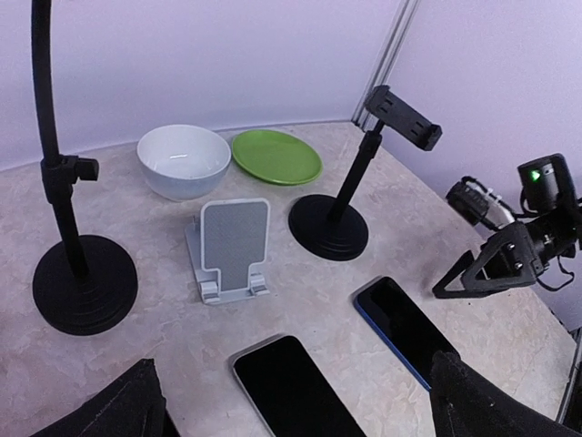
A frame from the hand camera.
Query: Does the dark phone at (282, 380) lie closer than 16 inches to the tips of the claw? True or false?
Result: true
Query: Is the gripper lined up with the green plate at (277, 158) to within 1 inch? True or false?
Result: false
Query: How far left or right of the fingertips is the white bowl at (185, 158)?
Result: 14.3 centimetres to the left
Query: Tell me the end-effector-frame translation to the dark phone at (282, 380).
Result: 0.9 centimetres to the left / 15.5 centimetres down / 10.9 centimetres forward
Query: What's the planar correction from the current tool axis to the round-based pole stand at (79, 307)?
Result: 18.9 centimetres to the left / 8.7 centimetres down
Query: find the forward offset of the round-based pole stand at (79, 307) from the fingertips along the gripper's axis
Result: roughly 11.6 centimetres
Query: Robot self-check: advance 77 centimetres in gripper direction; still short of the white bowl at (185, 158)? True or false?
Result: false
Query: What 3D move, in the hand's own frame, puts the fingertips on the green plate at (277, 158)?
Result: 2.2 centimetres to the left / 5.2 centimetres down / 44.6 centimetres forward
